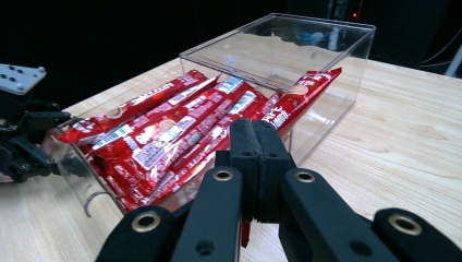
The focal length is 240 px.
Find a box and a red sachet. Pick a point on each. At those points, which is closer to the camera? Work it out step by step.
Box: pixel (282, 46), depth ≈ 39.8 cm
Red sachet: pixel (87, 131), depth ≈ 19.5 cm
Compare the depths: 19.5 < 39.8
Closer: red sachet
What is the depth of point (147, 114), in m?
0.218
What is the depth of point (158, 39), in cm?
126.3
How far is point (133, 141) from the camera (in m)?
0.173
